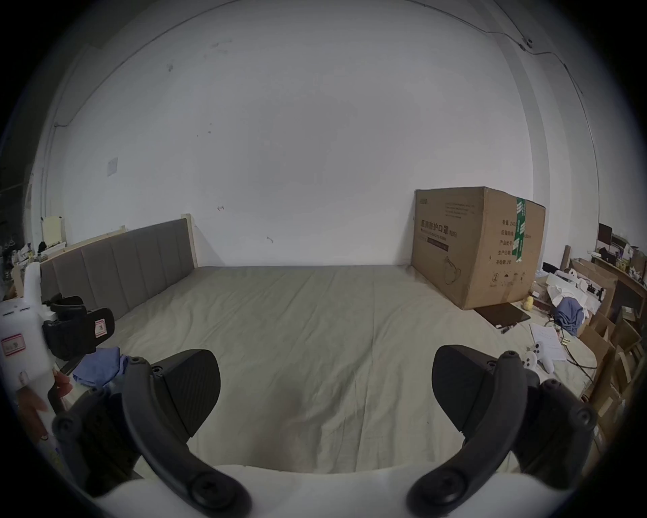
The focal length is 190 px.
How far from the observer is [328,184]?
1.07 m

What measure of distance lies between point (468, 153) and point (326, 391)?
1.55 metres

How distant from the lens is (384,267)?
1139 mm

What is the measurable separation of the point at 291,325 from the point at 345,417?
0.35m

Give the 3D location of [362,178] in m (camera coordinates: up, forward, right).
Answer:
(0.477, 1.059, 0.233)

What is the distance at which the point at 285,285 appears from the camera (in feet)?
2.94

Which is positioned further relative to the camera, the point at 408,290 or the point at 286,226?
the point at 286,226

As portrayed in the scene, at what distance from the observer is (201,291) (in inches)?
32.15

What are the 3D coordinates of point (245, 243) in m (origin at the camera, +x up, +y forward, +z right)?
(0.102, 1.175, -0.499)

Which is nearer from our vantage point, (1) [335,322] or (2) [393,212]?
(1) [335,322]

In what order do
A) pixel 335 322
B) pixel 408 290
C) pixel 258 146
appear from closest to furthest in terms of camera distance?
pixel 335 322 < pixel 408 290 < pixel 258 146

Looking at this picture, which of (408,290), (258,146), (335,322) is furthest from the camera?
(258,146)

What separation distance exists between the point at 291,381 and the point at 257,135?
124.5cm

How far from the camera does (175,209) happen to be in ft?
3.58

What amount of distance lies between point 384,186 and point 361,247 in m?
0.40

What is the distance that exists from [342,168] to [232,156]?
695mm

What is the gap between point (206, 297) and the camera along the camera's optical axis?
2.473ft

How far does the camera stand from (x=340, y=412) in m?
0.30

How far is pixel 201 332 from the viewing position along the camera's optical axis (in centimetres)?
52.2

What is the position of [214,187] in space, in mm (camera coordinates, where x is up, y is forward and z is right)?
(467, 1066, -709)

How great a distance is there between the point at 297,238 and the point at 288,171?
0.41 meters

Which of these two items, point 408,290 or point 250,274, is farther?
point 250,274

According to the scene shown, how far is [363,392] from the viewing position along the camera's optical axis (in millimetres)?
348
